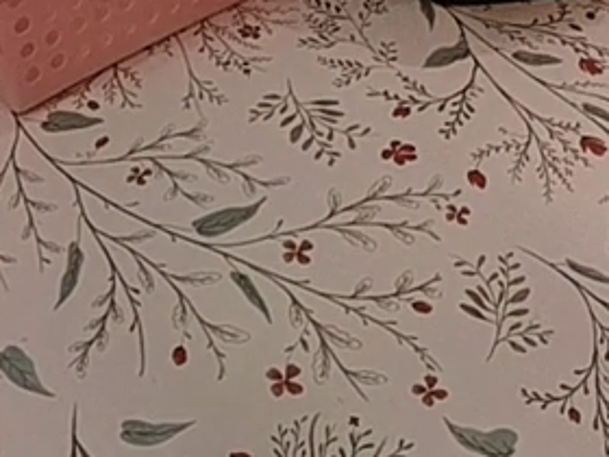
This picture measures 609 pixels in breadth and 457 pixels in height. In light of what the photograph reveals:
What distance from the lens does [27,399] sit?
264 mm

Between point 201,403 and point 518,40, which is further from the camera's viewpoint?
point 518,40

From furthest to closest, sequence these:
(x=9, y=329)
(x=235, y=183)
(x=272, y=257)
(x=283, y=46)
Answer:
(x=283, y=46) > (x=235, y=183) > (x=272, y=257) > (x=9, y=329)

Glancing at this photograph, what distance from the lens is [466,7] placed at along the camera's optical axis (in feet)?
1.48

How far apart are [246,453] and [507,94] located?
24.5 centimetres

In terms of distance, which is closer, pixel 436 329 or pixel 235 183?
pixel 436 329

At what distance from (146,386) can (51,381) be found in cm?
3.8

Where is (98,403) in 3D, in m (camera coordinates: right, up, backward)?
(-0.077, -0.064, -0.264)

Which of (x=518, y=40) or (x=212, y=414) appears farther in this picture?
(x=518, y=40)

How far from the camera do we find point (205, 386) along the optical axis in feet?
0.89

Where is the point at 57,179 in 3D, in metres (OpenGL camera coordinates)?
(-0.117, 0.025, -0.341)

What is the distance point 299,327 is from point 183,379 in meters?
0.05

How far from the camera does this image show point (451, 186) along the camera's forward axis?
1.125 ft

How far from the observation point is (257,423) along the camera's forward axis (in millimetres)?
261

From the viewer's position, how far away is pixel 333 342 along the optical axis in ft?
0.94

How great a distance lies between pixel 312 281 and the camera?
0.998ft

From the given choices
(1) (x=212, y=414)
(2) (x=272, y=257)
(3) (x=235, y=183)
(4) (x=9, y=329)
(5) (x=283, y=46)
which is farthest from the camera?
(5) (x=283, y=46)

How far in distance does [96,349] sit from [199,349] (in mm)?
41

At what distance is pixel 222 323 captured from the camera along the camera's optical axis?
290mm

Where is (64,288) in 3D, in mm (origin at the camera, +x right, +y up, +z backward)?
(-101, -24, -299)

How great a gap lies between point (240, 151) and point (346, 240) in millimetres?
74

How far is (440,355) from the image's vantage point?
0.28 m

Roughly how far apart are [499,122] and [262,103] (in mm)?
123
